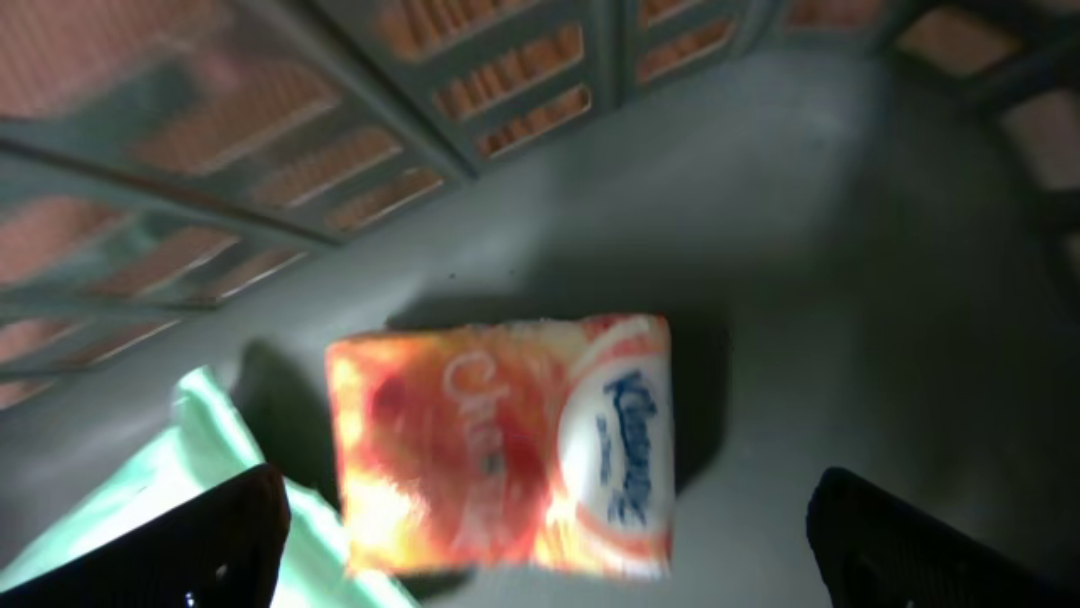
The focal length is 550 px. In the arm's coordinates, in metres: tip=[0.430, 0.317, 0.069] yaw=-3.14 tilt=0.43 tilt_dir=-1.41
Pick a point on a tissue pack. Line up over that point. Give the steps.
Tissue pack: at (505, 441)
Going straight down, the gripper lands at: (544, 469)
Offset right in the image ≈ -0.008 m
Offset up in the image ≈ 0.006 m
Image right, in the arm's axes = (cos(yaw), sin(yaw)) = (cos(-3.14), sin(-3.14)) = (-1.000, -0.002)
Image up, in the arm's axes = (-sin(yaw), cos(yaw)) = (0.002, -1.000)
Move = offset right × image right + offset up × image up = -0.008 × (-1.000, -0.002) + 0.006 × (0.002, -1.000) = (0.008, -0.006) m
Target = tip + move = (0.430, 0.317) + (0.008, -0.006) = (0.438, 0.311) m
Distance to move = √(0.008² + (-0.006)²) = 0.010 m
Lined up already (within 0.02 m)? 0.010 < 0.02, so yes
